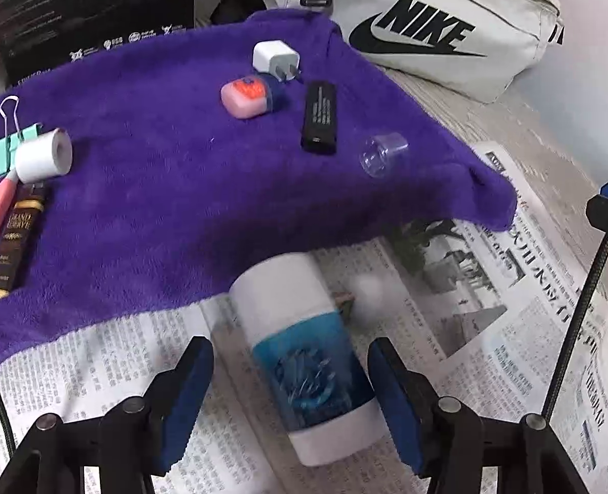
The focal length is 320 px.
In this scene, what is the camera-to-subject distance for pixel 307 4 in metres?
0.21

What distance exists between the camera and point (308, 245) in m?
0.14

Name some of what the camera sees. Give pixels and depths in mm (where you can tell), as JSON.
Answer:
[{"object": "white charger", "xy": [275, 59], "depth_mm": 211}, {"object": "flat black bar", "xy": [320, 117], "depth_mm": 193}, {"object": "clear plastic cap", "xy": [382, 154]}, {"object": "plush purple towel", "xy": [151, 194], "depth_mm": 155}, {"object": "pink case", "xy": [246, 98], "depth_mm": 183}, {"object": "dark tube", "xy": [15, 245]}]

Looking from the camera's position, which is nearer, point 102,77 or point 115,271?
point 115,271

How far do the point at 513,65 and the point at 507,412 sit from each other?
34.0 cm

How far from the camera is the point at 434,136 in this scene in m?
0.18

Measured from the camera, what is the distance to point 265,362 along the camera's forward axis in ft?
0.33

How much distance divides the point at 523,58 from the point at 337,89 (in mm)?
233

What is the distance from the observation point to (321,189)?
0.576 ft

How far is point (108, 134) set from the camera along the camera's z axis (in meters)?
0.17

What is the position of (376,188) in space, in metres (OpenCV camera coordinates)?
(0.032, -0.026, 0.136)

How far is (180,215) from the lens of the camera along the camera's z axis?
152 millimetres

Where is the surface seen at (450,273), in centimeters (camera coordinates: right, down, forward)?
(8.5, 1.4, 16.8)

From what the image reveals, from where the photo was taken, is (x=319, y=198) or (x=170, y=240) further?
(x=319, y=198)

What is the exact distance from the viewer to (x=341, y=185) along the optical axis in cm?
18.0

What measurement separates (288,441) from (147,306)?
0.08 meters

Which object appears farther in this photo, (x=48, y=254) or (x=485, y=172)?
(x=485, y=172)

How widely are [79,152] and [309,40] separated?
211mm
